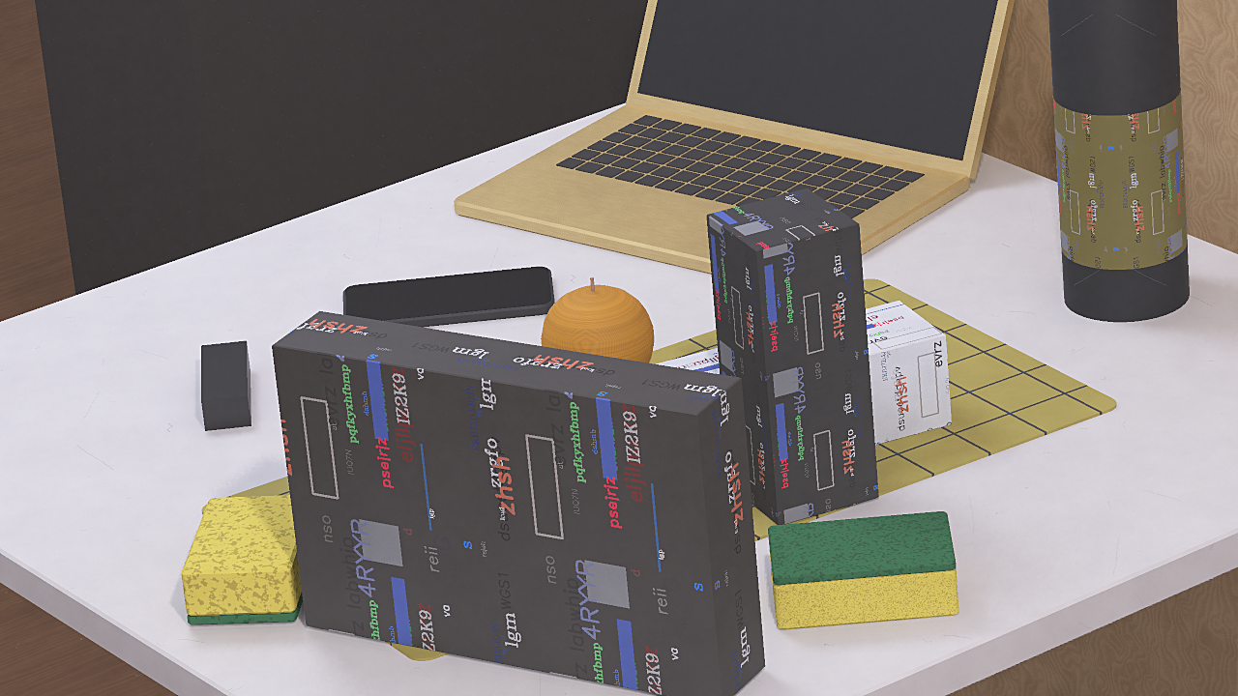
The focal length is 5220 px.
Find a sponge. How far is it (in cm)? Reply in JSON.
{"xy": [863, 570], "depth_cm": 323.1}
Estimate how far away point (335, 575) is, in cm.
327.4
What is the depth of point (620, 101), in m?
4.906
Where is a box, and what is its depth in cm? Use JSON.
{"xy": [522, 504], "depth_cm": 317.3}
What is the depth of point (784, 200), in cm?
336.6
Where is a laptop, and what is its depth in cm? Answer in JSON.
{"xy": [768, 124], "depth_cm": 397.2}
